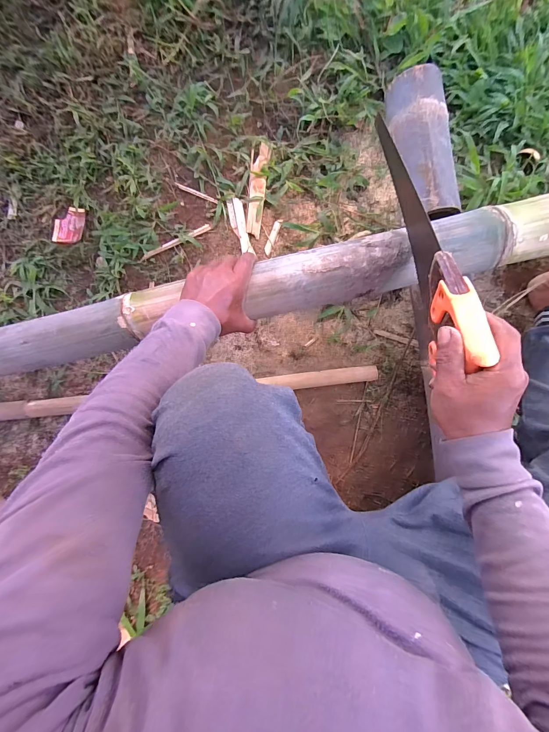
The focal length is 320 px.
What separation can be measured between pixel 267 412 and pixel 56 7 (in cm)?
125.2

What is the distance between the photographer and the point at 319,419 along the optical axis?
2.135ft

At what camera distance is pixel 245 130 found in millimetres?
742

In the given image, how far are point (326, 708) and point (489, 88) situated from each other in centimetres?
99.7

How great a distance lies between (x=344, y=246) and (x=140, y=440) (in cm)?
37.5

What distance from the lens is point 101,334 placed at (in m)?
0.512

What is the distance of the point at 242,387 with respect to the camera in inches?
11.07

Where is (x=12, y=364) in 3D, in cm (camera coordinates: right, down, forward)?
(-45.0, -0.2, 54.5)

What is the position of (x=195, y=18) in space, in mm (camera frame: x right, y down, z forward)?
(-190, -837, 764)

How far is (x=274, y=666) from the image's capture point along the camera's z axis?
0.183m

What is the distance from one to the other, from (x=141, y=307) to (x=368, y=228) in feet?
1.637

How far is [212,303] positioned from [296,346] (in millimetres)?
278

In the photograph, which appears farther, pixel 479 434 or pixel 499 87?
pixel 499 87

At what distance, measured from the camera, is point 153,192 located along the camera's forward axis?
73.8 centimetres

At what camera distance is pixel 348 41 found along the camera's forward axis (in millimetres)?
720

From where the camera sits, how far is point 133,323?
0.501m

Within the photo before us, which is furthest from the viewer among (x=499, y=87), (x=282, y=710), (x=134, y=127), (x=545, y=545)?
(x=134, y=127)

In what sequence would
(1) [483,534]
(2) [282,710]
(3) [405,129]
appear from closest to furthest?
(2) [282,710], (1) [483,534], (3) [405,129]

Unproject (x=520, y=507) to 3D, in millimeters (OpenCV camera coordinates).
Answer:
(211, 122, 272)

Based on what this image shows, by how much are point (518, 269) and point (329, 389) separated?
0.461 meters

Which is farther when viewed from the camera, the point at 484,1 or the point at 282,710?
the point at 484,1

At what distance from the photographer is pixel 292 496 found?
321 millimetres
